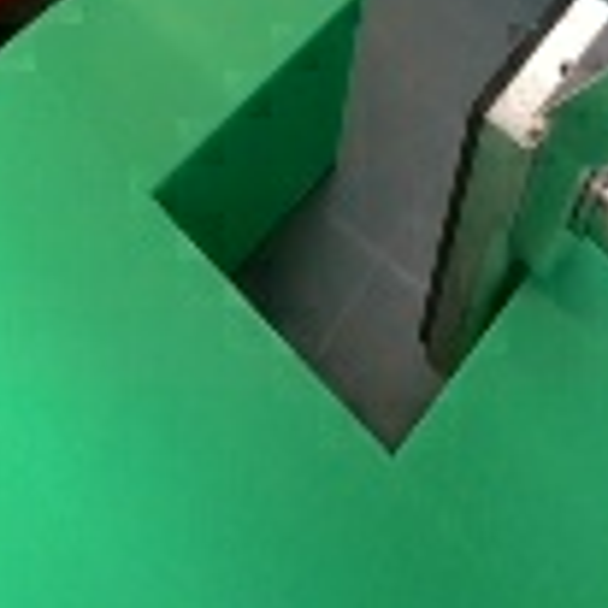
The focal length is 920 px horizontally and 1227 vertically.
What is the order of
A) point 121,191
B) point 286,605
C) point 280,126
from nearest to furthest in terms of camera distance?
1. point 286,605
2. point 121,191
3. point 280,126

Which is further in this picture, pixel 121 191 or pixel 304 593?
pixel 121 191

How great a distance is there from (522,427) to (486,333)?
0.01 m

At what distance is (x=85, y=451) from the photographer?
0.346ft

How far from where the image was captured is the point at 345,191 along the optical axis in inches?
6.34

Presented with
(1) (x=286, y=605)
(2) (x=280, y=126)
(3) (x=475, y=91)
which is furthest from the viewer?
(3) (x=475, y=91)

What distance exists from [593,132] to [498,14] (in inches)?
3.38

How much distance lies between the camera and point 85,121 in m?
0.13

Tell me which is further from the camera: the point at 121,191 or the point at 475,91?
the point at 475,91

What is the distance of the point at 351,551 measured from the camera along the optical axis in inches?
4.06

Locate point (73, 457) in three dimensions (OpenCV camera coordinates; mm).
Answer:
(-27, 13, 105)

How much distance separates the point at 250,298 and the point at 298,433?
0.142 ft

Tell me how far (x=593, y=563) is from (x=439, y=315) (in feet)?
0.11

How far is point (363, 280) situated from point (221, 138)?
34 mm

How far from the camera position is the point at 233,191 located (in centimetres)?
14.1

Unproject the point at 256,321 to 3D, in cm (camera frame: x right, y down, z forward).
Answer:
(-0.6, 0.2, 11.5)

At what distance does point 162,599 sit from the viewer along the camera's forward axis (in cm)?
9.9

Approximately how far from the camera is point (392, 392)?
145mm

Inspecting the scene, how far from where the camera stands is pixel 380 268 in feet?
0.51

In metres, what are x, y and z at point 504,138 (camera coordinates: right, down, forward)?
(0.022, -0.014, 0.104)

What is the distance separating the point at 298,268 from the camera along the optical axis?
0.502 ft

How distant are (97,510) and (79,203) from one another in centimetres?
3.4

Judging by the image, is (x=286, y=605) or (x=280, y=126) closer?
(x=286, y=605)
